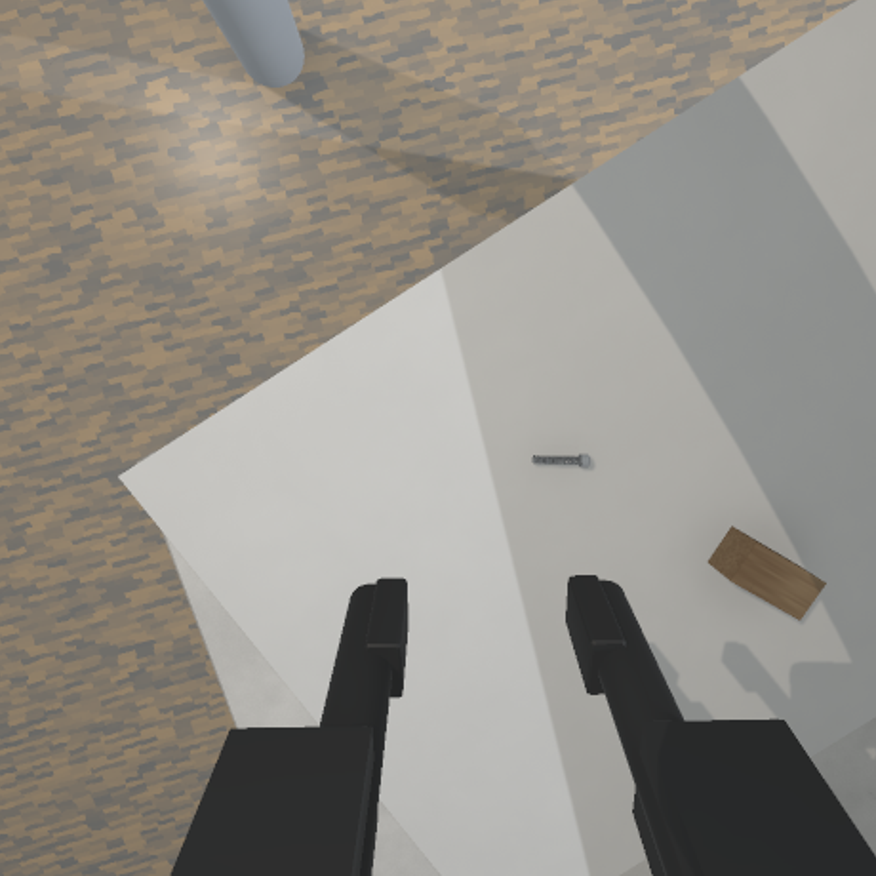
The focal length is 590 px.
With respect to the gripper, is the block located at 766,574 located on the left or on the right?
right

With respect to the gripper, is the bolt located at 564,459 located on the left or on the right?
right

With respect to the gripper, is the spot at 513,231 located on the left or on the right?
right

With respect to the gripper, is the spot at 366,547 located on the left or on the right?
left

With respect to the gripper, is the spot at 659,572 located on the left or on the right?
right

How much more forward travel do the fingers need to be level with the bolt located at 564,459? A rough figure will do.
approximately 8 inches

